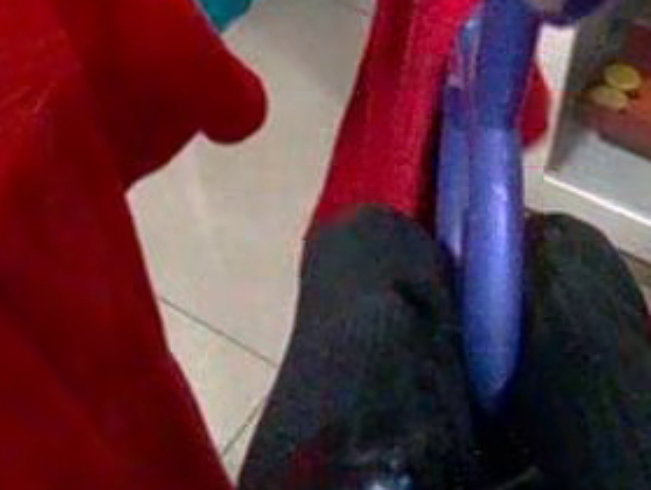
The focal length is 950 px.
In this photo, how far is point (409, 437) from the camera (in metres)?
0.062

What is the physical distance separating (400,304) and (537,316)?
0.46 inches

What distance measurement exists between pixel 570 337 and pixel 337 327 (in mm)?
18

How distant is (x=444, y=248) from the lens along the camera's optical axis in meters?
0.083

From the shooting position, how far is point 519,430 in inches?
2.79

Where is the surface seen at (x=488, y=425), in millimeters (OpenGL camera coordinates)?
(13, -14, -73)

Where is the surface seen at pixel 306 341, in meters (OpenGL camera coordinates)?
(-0.001, -0.007, -0.072)

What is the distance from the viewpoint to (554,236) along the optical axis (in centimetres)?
8.2

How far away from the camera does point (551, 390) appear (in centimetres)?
6.9

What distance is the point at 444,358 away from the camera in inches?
2.74

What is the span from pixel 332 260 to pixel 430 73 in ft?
0.117

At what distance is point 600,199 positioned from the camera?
3.345 feet

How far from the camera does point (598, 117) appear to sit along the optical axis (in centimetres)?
105.8
